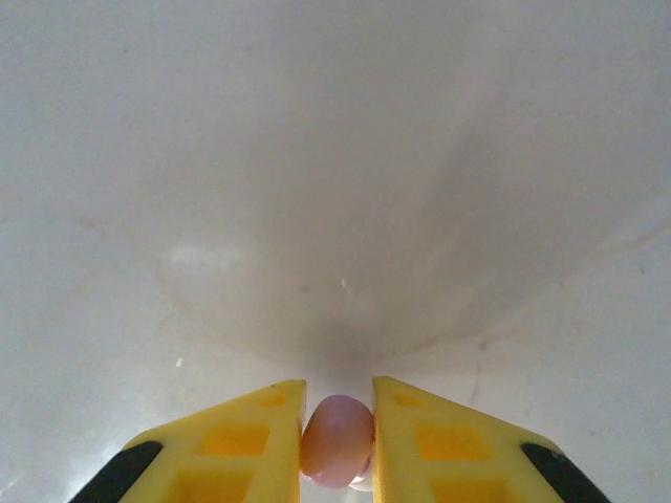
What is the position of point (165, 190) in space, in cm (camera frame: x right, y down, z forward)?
(-3.3, -1.2, 8.1)

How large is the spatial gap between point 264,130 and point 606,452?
11.5 cm

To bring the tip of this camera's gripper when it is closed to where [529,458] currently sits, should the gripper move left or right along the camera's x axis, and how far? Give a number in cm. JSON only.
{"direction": "right", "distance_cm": 2.7}

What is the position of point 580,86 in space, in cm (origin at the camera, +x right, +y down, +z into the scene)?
(3.9, -2.6, 6.4)

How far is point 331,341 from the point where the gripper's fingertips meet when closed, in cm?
1.3

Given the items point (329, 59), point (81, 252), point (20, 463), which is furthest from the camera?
point (20, 463)

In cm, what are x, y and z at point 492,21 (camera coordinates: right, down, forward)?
(2.4, -3.5, 6.1)

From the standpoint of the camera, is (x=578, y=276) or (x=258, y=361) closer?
(x=578, y=276)

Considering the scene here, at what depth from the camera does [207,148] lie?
0.076m

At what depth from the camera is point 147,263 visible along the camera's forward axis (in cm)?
9.0

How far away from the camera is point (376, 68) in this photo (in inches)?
2.61

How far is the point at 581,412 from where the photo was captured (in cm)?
9.9

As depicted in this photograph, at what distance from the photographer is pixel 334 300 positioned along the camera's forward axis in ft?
0.294

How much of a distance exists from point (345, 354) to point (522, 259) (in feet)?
0.146

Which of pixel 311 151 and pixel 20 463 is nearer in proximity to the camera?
pixel 311 151

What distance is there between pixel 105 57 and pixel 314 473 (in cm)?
8.7

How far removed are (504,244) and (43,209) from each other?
0.095 meters

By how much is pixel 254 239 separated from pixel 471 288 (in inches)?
1.80

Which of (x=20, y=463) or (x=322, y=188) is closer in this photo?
(x=322, y=188)

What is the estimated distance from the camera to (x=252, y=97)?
0.231 feet

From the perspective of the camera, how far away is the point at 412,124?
0.070 meters

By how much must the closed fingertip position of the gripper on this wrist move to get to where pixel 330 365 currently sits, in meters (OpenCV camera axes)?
(-0.002, -0.006, 0.006)

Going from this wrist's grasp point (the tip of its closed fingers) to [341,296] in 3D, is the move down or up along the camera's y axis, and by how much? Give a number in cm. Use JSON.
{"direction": "up", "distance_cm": 2.4}

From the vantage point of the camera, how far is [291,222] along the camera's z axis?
8.2 cm

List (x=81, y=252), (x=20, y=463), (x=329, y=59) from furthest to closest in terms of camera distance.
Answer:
(x=20, y=463)
(x=81, y=252)
(x=329, y=59)

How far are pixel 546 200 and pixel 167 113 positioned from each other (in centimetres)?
7.0

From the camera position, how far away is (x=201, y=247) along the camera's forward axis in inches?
3.41
